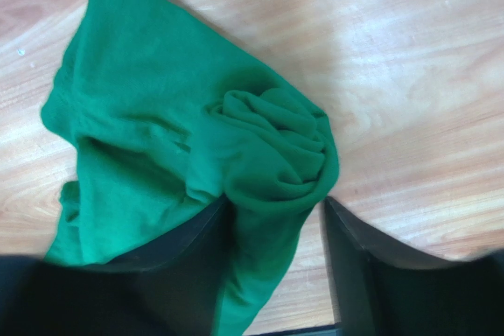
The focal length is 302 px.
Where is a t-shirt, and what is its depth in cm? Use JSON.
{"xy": [277, 151], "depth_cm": 12.8}
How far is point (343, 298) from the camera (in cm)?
9.5
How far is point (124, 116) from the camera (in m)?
0.147
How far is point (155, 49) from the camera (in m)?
0.135
